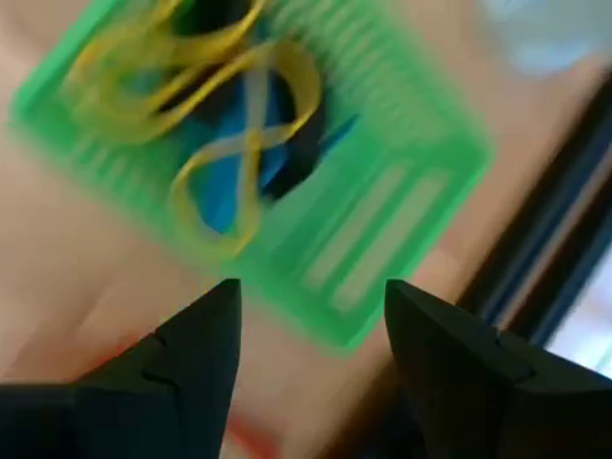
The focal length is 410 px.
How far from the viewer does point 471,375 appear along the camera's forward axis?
0.233 ft

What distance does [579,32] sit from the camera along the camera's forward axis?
0.656ft

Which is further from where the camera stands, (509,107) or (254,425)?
(509,107)

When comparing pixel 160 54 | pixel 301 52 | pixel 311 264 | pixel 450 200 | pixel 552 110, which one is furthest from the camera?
pixel 552 110

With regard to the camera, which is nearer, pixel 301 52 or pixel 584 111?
pixel 301 52

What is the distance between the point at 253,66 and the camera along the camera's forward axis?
0.491 ft

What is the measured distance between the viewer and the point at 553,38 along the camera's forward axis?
21.2cm

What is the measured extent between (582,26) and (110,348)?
0.266m

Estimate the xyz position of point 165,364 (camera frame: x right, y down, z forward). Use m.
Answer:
(-0.021, 0.020, 0.061)

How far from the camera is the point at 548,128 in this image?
280mm

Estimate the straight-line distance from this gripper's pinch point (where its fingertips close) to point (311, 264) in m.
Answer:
0.106

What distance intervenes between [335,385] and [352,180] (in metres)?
0.124

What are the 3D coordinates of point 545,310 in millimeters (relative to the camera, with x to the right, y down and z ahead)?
(160, 55, 288)

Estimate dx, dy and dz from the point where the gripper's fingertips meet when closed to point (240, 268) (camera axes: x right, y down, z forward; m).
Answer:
(-0.029, -0.003, 0.047)

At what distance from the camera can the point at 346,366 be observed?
252 millimetres

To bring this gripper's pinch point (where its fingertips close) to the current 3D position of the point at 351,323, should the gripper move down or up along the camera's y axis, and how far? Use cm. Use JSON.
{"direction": "down", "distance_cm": 2.3}

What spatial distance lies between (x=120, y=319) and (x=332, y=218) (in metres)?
0.116

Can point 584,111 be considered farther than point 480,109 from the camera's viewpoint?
Yes

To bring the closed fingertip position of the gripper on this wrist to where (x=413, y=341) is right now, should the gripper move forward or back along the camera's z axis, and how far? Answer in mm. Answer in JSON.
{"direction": "back", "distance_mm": 18}

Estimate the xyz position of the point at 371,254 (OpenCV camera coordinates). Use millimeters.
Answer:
(31, 12, 200)

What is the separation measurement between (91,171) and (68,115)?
0.060 ft

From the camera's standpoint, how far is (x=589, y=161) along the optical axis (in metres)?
0.279

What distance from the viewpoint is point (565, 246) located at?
294mm

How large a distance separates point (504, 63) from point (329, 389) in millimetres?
221

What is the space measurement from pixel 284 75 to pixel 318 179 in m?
0.065

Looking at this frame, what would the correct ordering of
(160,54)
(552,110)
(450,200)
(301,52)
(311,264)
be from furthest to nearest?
(552,110) → (311,264) → (450,200) → (301,52) → (160,54)

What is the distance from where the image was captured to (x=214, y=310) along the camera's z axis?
82 millimetres
